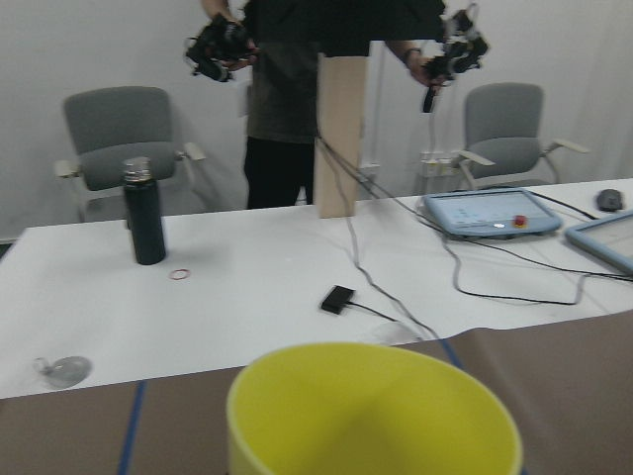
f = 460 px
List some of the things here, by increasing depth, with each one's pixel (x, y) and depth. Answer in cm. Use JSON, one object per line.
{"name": "small black box", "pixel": [339, 297], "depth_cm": 88.4}
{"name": "black thermos bottle", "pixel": [141, 196], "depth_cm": 93.1}
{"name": "blue tablet device", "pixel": [610, 238], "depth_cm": 106.6}
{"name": "blue tablet device", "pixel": [503, 212], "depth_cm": 116.3}
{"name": "black computer mouse", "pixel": [610, 200], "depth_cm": 124.4}
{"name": "gray office chair", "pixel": [502, 120], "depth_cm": 215.6}

